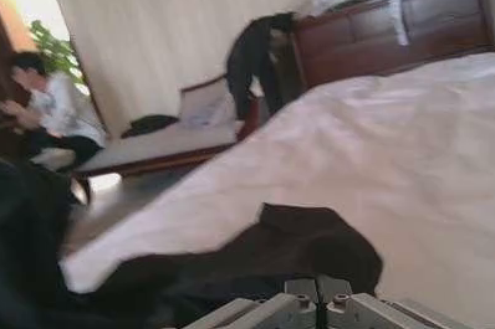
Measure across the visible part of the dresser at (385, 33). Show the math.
Actual size ≈ 114.1 cm
Edges: (295, 54), (488, 10)
Size in pixels = √((488 - 295)² + (54 - 10)²) = 198 px
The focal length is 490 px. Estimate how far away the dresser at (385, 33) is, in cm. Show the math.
Depth = focal length × actual size / size in pixels = 490 × 114.1 / 198 = 282.4 cm
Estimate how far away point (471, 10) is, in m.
2.63
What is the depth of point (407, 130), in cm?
78.3
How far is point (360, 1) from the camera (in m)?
2.89
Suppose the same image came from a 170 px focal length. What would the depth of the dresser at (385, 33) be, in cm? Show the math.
Depth = focal length × actual size / size in pixels = 170 × 114.1 / 198 = 98.0 cm
